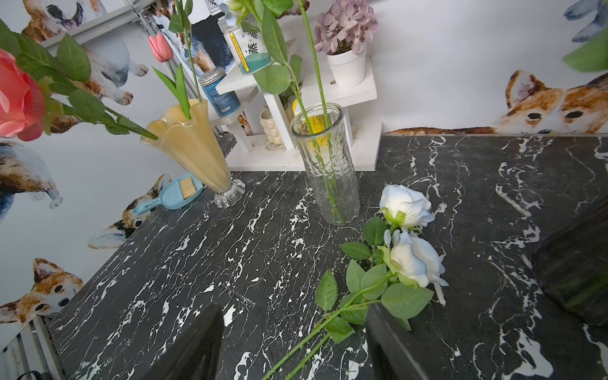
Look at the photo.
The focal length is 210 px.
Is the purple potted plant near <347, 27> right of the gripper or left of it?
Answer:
right
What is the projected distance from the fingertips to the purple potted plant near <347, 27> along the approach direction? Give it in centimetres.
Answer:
32.6 cm
